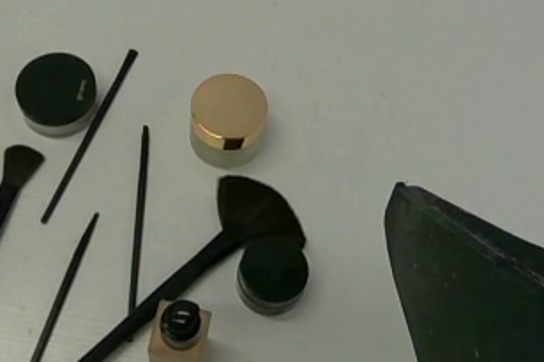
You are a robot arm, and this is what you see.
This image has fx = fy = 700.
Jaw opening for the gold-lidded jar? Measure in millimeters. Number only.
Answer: 52
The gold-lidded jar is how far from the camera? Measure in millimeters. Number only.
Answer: 499
